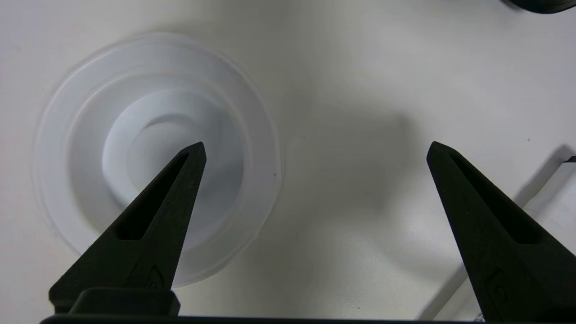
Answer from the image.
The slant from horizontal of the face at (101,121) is 58°.
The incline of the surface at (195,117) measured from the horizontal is 15°.
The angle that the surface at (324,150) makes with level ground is 0°.
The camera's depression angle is 88°.
